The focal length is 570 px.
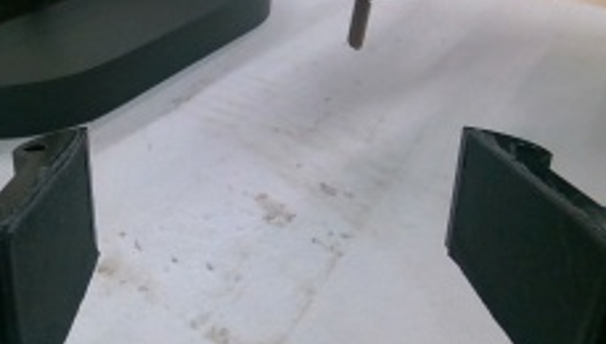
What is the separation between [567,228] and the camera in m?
0.08

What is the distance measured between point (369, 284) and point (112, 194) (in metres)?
0.11

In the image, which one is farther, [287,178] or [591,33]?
[591,33]

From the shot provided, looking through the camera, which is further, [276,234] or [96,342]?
[276,234]

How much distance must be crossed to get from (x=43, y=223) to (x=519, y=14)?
1.597 ft

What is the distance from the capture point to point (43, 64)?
32.2cm

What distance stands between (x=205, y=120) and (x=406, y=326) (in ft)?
0.49

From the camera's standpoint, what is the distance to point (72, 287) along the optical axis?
0.09 meters

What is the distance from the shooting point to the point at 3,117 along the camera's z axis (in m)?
0.26

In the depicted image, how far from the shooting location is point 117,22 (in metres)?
0.38

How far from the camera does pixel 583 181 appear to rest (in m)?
0.31

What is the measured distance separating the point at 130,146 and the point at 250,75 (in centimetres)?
10.3

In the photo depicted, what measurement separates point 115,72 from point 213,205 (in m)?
0.10

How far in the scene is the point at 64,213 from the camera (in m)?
0.09

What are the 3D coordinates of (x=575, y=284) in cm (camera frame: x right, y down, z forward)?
(3.6, 1.5, 8.2)

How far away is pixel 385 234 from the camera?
0.25 meters

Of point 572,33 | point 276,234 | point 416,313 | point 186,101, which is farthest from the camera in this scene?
point 572,33

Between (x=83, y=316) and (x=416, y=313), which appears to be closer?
(x=83, y=316)

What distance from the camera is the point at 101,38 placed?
360 mm

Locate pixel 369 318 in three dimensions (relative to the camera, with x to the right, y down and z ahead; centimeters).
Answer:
(2.2, 5.2, 21.0)

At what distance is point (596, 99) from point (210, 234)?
278 mm

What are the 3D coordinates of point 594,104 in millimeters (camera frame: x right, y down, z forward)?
(177, -42, 381)

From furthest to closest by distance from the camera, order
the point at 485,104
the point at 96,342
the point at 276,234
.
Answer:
the point at 485,104 → the point at 276,234 → the point at 96,342
